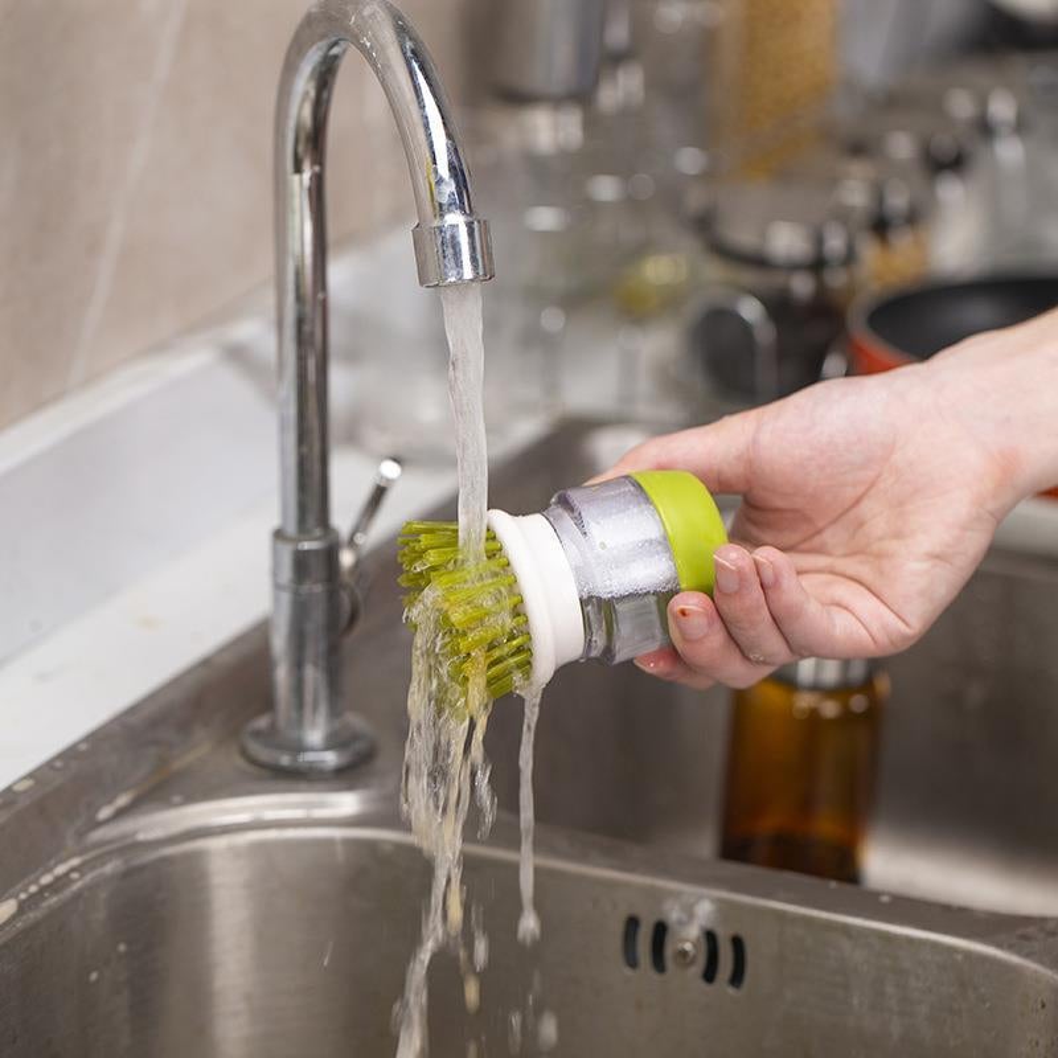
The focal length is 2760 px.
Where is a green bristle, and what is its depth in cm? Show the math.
Position in the image: (468, 607)
Endpoints: (425, 521), (511, 691)
Span in pixels = sqrt((511 - 425)^2 + (691 - 521)^2) = 191 px
Physical span: about 5.9 cm
Depth = focal length * physical span / span in pixels = 2760 * 5.9 / 191 = 85.3 cm
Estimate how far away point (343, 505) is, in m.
1.223
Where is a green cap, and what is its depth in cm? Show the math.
Position in the image: (687, 524)
Endpoints: (665, 471), (712, 593)
Span in pixels = sqrt((712 - 665)^2 + (593 - 471)^2) = 131 px
Physical span: about 4.2 cm
Depth = focal length * physical span / span in pixels = 2760 * 4.2 / 131 = 88.5 cm
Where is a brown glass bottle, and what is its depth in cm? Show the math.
Position in the image: (803, 767)
Endpoints: (782, 868), (827, 661)
Span in pixels = sqrt((827 - 782)^2 + (868 - 661)^2) = 212 px
Physical span: about 8.5 cm
Depth = focal length * physical span / span in pixels = 2760 * 8.5 / 212 = 110.7 cm
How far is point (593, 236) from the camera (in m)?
1.497
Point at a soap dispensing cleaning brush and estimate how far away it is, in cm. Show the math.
Position in the image: (566, 577)
Endpoints: (413, 619), (722, 527)
Span in pixels = sqrt((722 - 413)^2 + (619 - 527)^2) = 322 px
Physical span: about 10.1 cm
Depth = focal length * physical span / span in pixels = 2760 * 10.1 / 322 = 86.6 cm
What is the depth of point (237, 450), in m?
1.198
